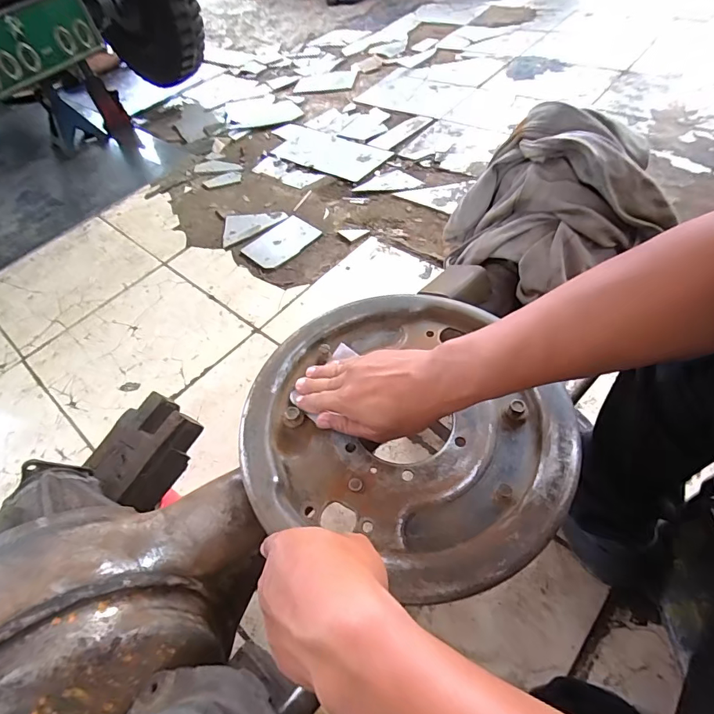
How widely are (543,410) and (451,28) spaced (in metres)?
1.955

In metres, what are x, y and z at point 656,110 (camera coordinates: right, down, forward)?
(0.828, -0.682, 1.194)

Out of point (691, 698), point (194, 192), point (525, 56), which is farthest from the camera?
point (525, 56)

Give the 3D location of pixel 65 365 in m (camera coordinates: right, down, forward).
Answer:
(-0.635, 0.020, 0.941)

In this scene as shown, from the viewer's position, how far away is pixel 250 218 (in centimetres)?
120.6

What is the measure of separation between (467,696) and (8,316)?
4.111 ft

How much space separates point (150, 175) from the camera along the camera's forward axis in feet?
4.622

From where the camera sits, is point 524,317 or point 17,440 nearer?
point 524,317

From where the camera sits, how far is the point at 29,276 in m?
1.124

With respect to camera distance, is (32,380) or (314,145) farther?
(314,145)

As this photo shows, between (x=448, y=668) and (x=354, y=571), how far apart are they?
0.202 ft

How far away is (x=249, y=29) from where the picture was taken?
2.071m

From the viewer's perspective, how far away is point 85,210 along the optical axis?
1.276 metres

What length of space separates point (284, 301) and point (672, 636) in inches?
34.56

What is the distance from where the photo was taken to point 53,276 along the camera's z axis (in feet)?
3.668

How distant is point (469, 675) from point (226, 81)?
208.1cm

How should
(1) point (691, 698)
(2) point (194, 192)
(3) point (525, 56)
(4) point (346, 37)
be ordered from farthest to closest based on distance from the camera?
(4) point (346, 37), (3) point (525, 56), (2) point (194, 192), (1) point (691, 698)

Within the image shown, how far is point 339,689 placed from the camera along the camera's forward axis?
0.186 meters

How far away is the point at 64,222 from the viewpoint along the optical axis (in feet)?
4.099

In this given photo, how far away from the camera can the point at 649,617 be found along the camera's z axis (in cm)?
57.5

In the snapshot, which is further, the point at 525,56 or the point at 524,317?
the point at 525,56

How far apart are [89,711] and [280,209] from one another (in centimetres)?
113.0

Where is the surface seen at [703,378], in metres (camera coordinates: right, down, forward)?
(0.292, 0.018, 0.365)
